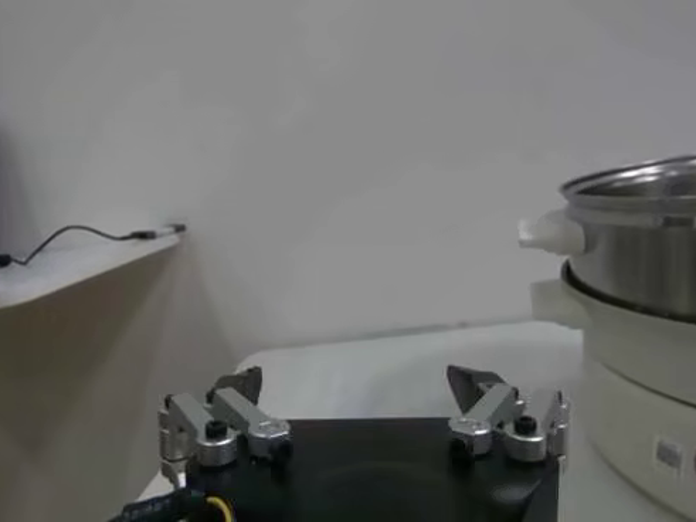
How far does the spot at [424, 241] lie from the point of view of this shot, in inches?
27.4 inches
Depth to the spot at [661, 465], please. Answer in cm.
30.9 centimetres
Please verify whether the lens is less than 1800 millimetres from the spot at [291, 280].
yes
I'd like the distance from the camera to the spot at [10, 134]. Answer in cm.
73.2 centimetres
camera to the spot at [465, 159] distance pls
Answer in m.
0.664 metres
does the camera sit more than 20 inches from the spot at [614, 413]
no
